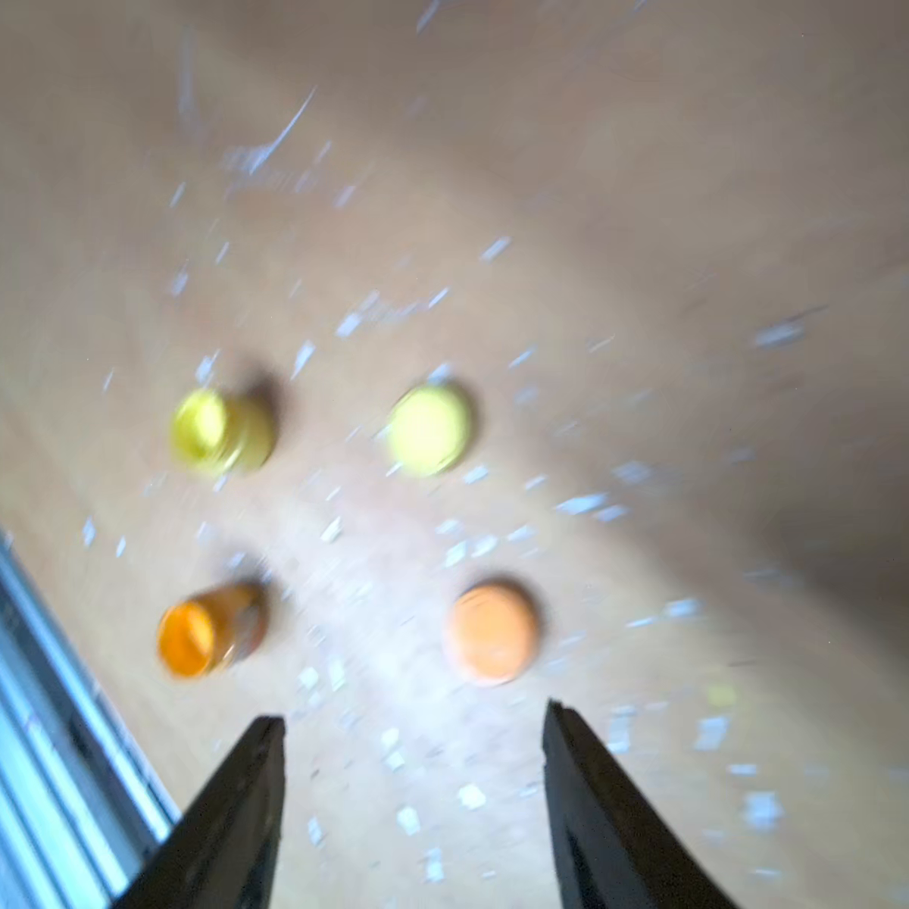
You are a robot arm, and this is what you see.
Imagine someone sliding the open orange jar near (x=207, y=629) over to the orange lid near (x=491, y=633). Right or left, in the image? right
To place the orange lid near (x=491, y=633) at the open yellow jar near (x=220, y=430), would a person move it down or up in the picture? up
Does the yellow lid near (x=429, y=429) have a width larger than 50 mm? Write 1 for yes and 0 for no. 0
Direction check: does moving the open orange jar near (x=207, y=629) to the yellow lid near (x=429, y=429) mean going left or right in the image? right
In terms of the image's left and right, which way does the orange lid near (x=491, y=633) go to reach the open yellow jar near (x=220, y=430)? left
